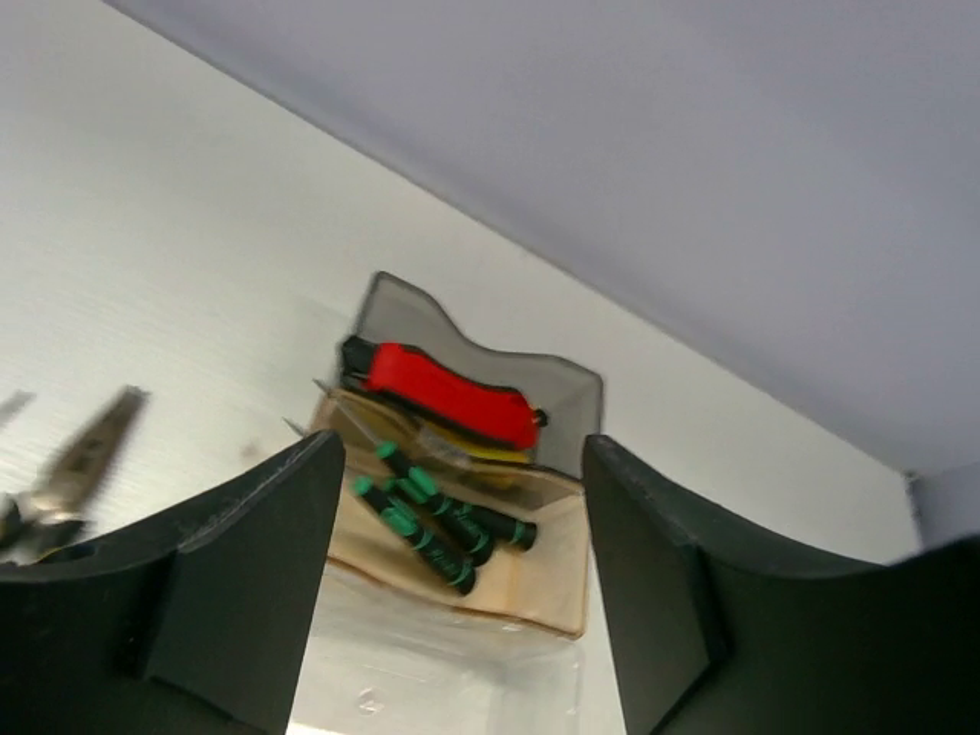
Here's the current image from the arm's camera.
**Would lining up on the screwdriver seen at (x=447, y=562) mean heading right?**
no

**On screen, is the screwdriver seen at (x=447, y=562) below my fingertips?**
Yes.

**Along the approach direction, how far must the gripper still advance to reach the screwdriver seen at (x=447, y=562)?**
About 4.2 centimeters.

